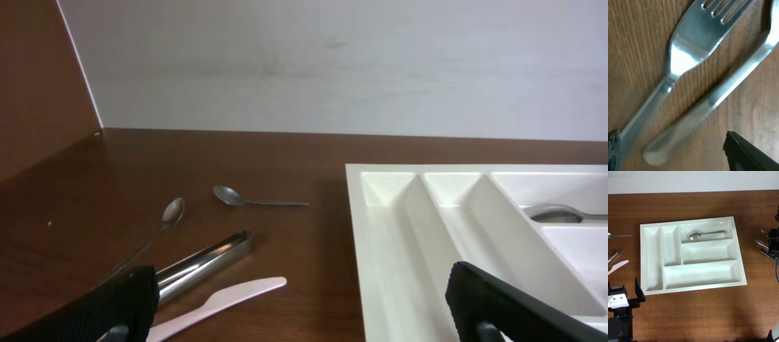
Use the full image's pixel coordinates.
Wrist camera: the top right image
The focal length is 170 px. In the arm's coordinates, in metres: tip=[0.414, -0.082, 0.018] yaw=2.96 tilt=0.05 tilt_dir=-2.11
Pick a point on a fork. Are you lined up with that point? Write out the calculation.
Fork: pixel (689, 41)
Going straight down, the gripper lands at: (671, 112)
Offset right in the image: about 0.010 m
Offset up in the image: about 0.050 m
Image right, in the arm's axes = (cos(yaw), sin(yaw)) = (cos(2.96), sin(2.96)) = (-0.984, 0.181)
Image up, in the arm's axes = (-sin(yaw), cos(yaw)) = (-0.181, -0.984)
Move = offset right * image right + offset up * image up = 0.010 * (-0.984, 0.181) + 0.050 * (-0.181, -0.984) = (-0.019, -0.047) m
New position = tip + move = (0.414, -0.082) + (-0.019, -0.047) = (0.395, -0.129) m
Distance to move = sqrt((-0.019)^2 + (-0.047)^2) = 0.051 m
Lined up (within 0.02 m)? 0.051 >= 0.02, so no
